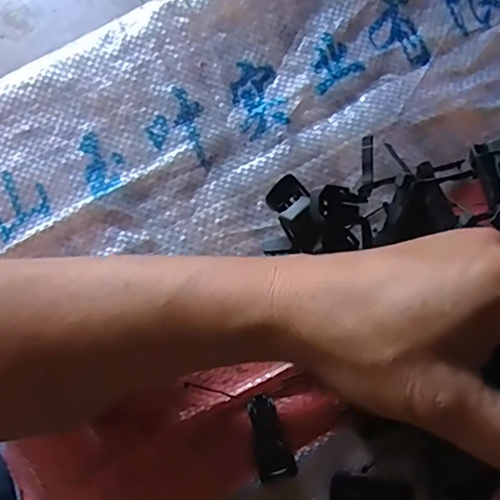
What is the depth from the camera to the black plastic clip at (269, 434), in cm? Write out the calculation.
Edges: (257, 395), (279, 479)
Physical span across the view ≈ 4.9 cm
Apparent span = √((279 - 257)² + (479 - 395)²) = 87 px
Focal length ≈ 500 px
Distance = focal length × physical span / apparent span = 500 × 4.9 / 87 = 28.2 cm
